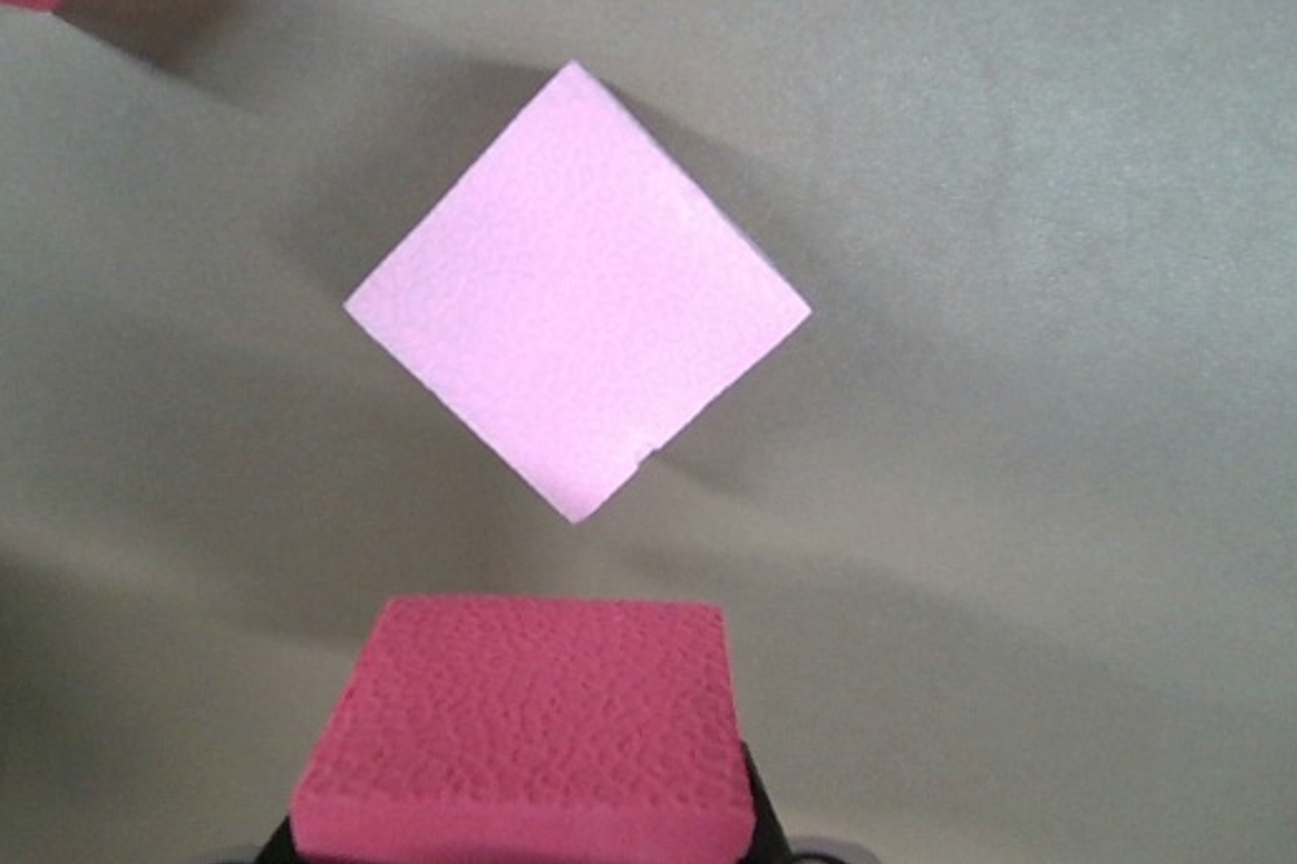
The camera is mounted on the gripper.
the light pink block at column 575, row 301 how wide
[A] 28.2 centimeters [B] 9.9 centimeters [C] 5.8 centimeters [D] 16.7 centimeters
C
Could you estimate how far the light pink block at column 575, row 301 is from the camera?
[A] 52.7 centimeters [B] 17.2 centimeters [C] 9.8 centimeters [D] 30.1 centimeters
B
